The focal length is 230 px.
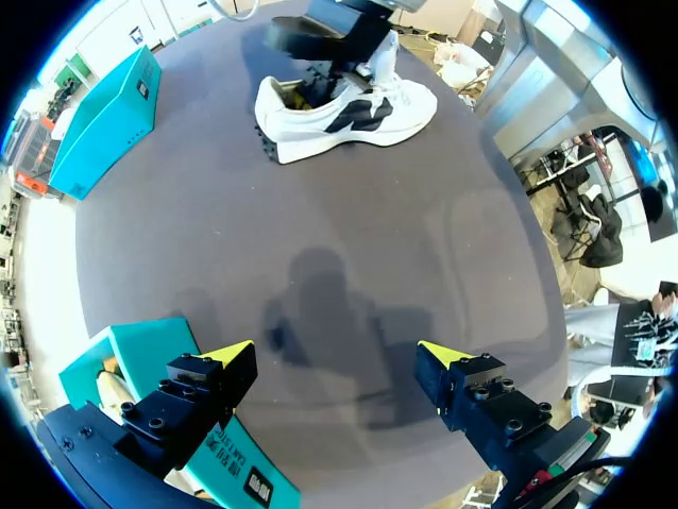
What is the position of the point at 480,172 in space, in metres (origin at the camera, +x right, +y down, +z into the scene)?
(0.253, -0.148, 0.325)

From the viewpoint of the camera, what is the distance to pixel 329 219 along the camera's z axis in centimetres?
29.2

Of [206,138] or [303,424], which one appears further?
[206,138]

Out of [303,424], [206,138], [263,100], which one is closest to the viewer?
[263,100]

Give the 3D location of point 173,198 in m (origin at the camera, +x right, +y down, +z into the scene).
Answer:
(-0.266, -0.093, 0.283)

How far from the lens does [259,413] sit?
242mm

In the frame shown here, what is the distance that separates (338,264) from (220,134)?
0.297m

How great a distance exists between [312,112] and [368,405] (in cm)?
38.7

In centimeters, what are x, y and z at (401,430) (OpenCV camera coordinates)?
(9.3, 26.1, 24.9)

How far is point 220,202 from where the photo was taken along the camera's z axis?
0.939 ft

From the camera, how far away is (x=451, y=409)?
0.066m

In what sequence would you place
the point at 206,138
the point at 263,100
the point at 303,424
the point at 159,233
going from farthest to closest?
the point at 206,138 → the point at 159,233 → the point at 303,424 → the point at 263,100

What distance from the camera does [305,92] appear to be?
24.0 centimetres

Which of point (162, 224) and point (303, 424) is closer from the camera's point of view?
point (303, 424)

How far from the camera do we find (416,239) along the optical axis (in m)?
0.295

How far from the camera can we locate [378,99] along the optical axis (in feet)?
0.805

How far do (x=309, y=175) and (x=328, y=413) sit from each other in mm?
331

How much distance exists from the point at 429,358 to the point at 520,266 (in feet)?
1.140

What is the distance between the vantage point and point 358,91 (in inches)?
8.84

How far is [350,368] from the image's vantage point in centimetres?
26.2

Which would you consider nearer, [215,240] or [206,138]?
[215,240]

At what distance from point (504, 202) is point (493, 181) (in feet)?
0.142

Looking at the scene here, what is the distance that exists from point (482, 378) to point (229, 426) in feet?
1.009
